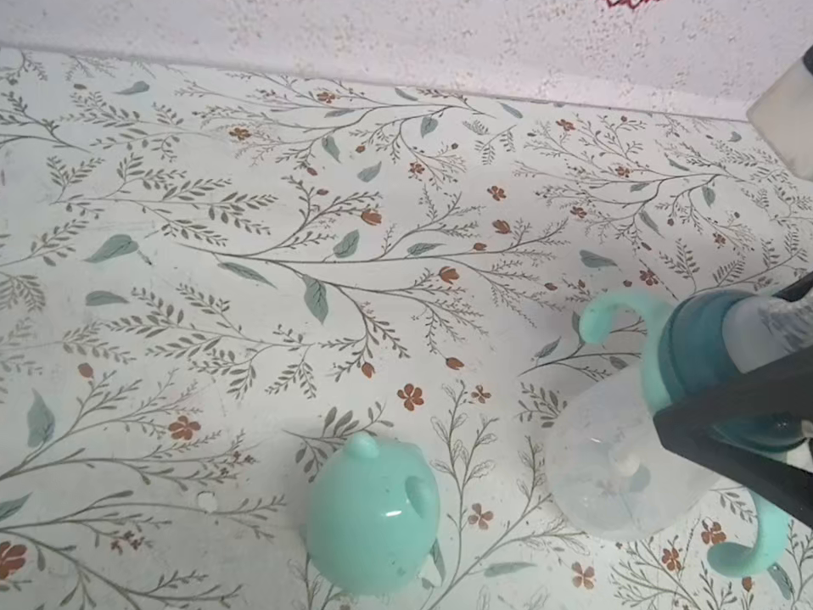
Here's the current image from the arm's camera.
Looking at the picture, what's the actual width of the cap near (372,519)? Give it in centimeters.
That'd be about 6.1 centimeters.
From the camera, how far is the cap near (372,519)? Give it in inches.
About 9.7 inches from the camera.
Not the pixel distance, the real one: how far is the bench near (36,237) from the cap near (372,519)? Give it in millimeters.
About 276 millimeters apart.
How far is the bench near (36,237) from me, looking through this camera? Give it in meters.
It's 0.348 meters away.
